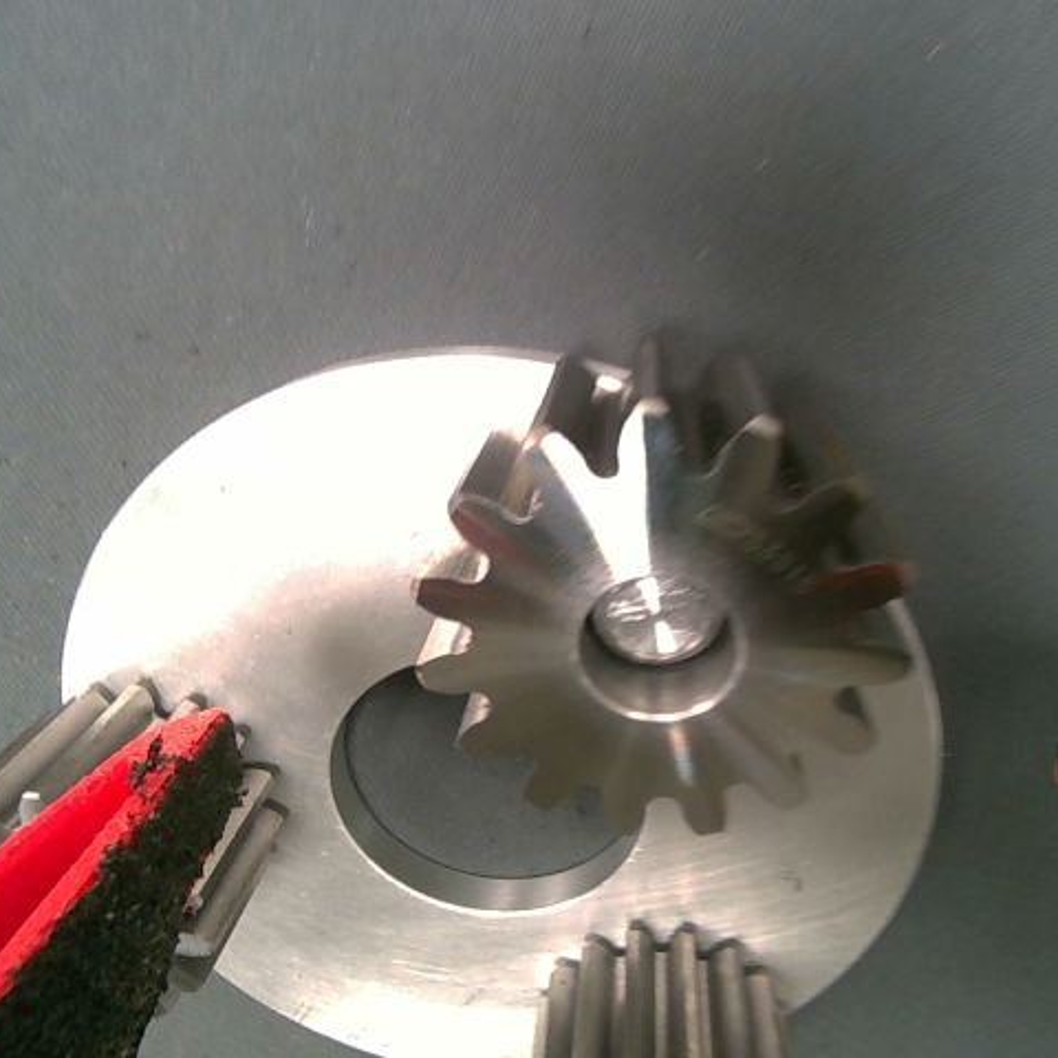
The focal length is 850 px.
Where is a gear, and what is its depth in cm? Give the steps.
Location: (668, 616)
Edge pixels: (497, 435), (802, 771)
Apparent span = √((802 − 497)² + (771 − 435)²) = 454 px
Real span ≈ 4.8 cm
Distance from the camera = focal length × real span / apparent span = 850 × 4.8 / 454 = 9.0 cm
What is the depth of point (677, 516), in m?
0.077
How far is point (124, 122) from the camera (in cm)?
10.1
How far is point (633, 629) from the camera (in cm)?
8.6
